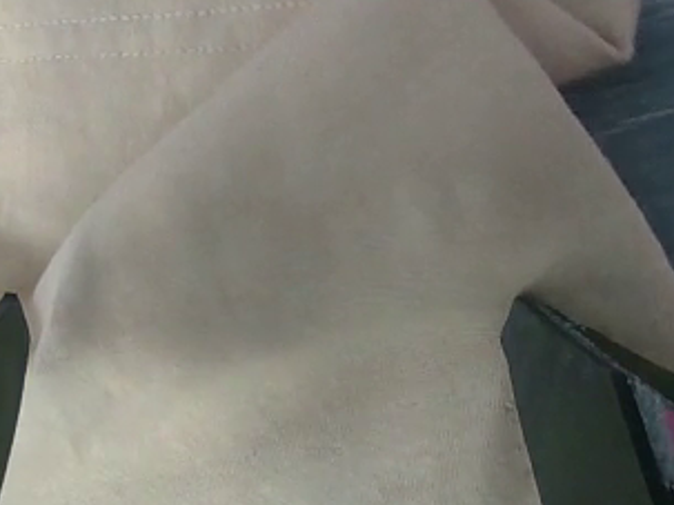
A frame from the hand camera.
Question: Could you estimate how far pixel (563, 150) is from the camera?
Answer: 14.0 centimetres

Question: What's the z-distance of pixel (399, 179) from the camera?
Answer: 14.8 centimetres

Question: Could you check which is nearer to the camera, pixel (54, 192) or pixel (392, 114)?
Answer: pixel (392, 114)

